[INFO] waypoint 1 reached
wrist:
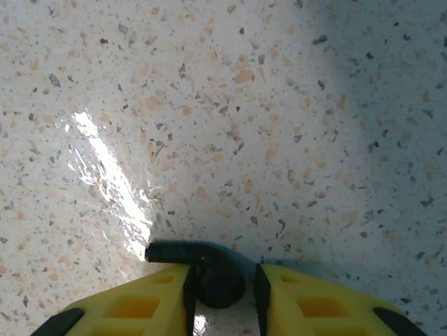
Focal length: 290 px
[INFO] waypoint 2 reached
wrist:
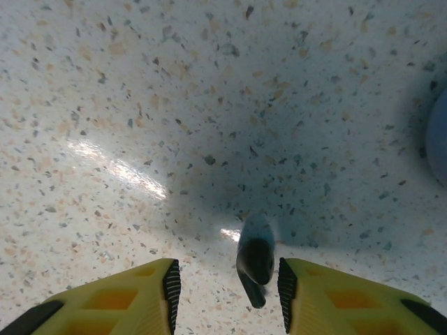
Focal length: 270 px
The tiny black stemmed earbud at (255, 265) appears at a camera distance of 9.5 centimetres.
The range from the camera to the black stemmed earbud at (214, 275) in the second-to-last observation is 8.5 centimetres.
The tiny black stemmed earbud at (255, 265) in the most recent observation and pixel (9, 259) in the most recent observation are 11.1 centimetres apart.
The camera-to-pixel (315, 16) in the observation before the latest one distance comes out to 8.3 centimetres.
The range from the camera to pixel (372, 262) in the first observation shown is 9.0 centimetres.
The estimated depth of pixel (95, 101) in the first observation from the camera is 8.9 centimetres.
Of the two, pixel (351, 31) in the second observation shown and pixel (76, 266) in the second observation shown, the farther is pixel (76, 266) in the second observation shown.
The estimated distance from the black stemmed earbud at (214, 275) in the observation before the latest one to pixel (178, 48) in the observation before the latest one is 6.9 centimetres.
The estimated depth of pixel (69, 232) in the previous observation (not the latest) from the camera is 9.4 centimetres.
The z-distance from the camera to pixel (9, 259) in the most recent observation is 12.2 centimetres.
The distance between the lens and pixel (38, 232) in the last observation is 11.6 centimetres.
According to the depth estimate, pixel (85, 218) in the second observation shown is 11.1 centimetres from the camera.
